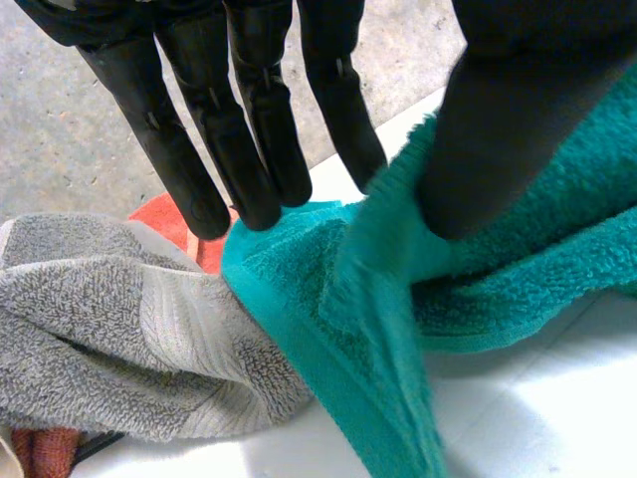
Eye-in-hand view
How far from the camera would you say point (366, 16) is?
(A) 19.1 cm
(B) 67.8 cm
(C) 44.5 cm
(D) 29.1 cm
B

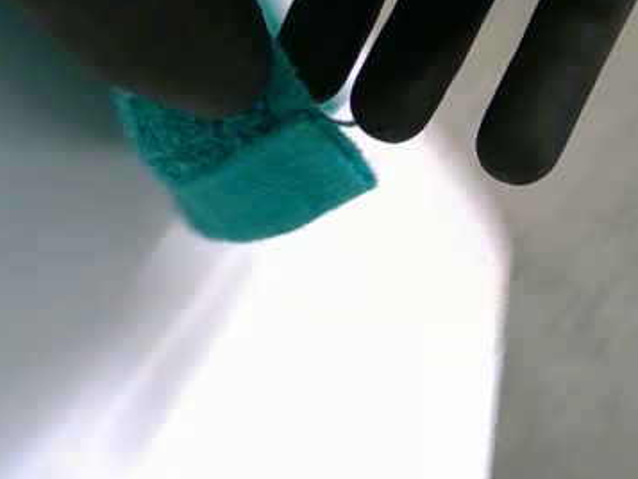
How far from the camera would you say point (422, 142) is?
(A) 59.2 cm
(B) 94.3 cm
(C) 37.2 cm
A

